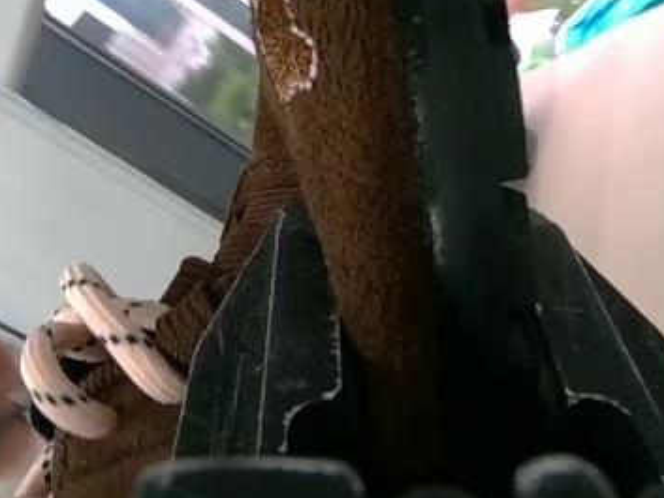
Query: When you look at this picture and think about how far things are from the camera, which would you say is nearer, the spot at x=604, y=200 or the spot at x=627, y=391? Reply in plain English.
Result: The spot at x=627, y=391, it seems.
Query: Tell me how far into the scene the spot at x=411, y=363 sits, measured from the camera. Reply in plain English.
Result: Approximately 6.5 cm.
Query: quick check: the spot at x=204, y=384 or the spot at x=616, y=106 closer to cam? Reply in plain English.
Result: The nearer one is the spot at x=204, y=384.
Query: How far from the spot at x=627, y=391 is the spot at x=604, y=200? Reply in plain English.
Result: That's roughly 54.8 cm.
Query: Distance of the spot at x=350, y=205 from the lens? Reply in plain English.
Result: That's 6.4 cm.
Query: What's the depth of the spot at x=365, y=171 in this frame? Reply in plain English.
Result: 6.3 cm from the camera.
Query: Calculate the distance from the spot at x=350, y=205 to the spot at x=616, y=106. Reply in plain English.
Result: It's about 63.4 cm.
